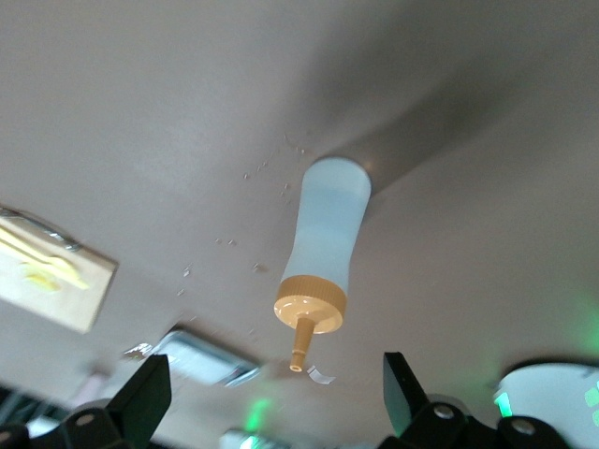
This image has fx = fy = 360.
Point (122, 299) and point (504, 339) differ in depth, and the closer of them is point (504, 339).
Point (414, 363) is at a depth of 623 mm.
Relative to the camera, point (563, 238) sits at a depth of 368 mm.
The z-distance from the camera to point (151, 223) is 496 mm.
Point (252, 250) sits 491 mm from the camera.
Taking depth into account, point (39, 149) and point (252, 250) are 287 mm apart.
Looking through the camera, point (39, 149) is about 437 mm away.
